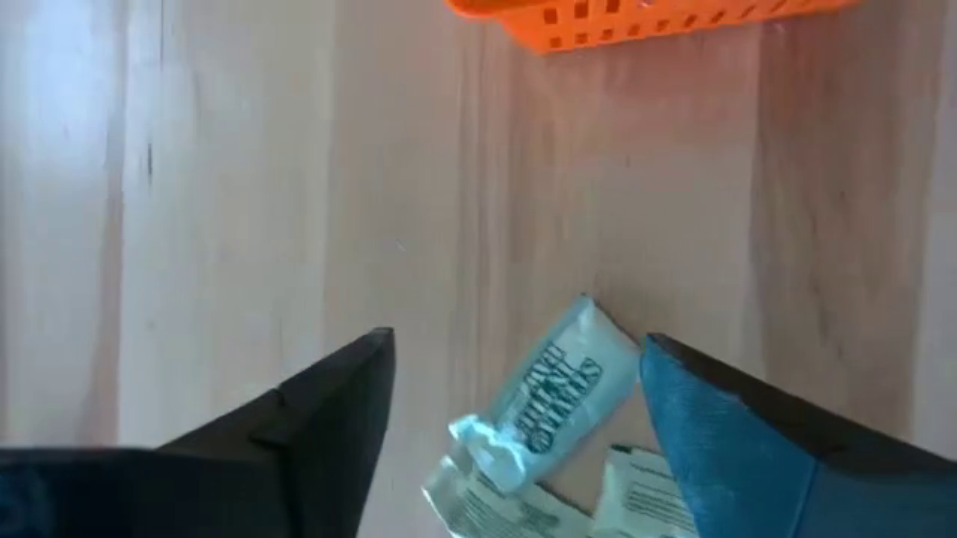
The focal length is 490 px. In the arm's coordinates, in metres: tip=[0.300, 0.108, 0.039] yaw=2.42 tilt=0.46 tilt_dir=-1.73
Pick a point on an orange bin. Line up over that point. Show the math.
Orange bin: pixel (554, 24)
Going straight down, the gripper lands at: (548, 341)
Offset right in the picture ≈ 0.007 m
Offset up in the picture ≈ 0.080 m
Picture right, in the arm's axes = (cos(yaw), sin(yaw)) = (cos(2.42), sin(2.42)) = (-0.751, 0.661)
Picture up, in the arm's axes = (-sin(yaw), cos(yaw)) = (-0.661, -0.751)
Move = offset right × picture right + offset up × picture up = 0.007 × (-0.751, 0.661) + 0.080 × (-0.661, -0.751) = (-0.058, -0.055) m
Target = tip + move = (0.300, 0.108) + (-0.058, -0.055) = (0.242, 0.053) m
Length of the move = √((-0.058)² + (-0.055)²) = 0.080 m
Lined up before the move (within 0.02 m)? 0.080 ≥ 0.02, so no
